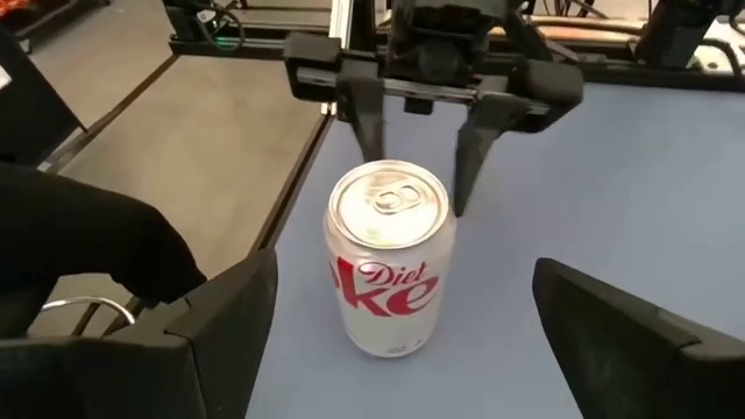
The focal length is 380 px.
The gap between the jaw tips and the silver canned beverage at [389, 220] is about 5.6 cm.
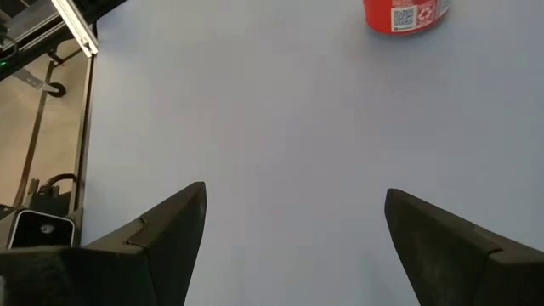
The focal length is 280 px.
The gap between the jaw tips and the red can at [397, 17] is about 17.8 cm.
